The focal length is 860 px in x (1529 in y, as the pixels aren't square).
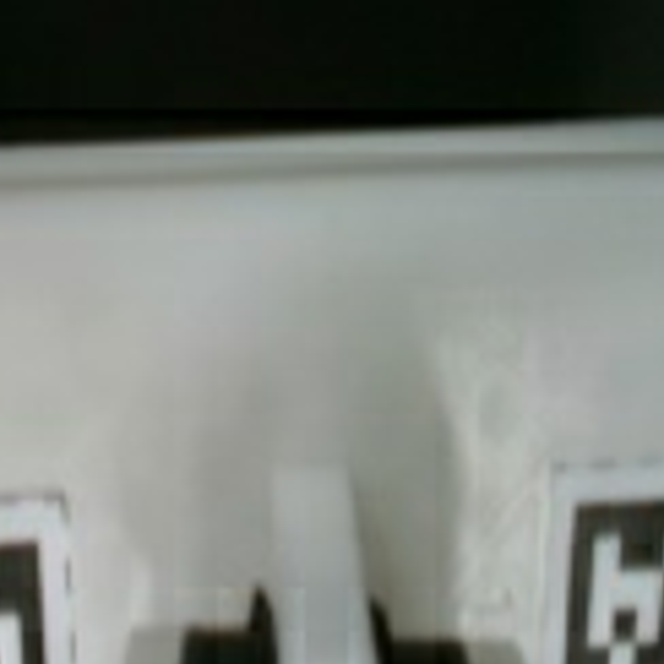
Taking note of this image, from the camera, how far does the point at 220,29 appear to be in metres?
0.14

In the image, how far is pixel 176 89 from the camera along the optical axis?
0.455 feet

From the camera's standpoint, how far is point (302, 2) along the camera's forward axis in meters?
0.14

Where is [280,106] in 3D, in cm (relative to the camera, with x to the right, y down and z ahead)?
(-0.9, -2.1, 14.1)

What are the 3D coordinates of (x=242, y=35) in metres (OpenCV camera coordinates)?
(-0.015, -0.027, 0.137)

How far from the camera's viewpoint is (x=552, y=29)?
14.1cm

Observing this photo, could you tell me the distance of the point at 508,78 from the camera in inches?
5.61

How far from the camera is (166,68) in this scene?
0.14 metres

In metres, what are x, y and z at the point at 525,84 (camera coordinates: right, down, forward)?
(0.032, -0.023, 0.143)

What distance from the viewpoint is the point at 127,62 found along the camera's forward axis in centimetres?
13.7

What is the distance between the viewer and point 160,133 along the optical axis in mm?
140

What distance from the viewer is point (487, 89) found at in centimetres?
14.3
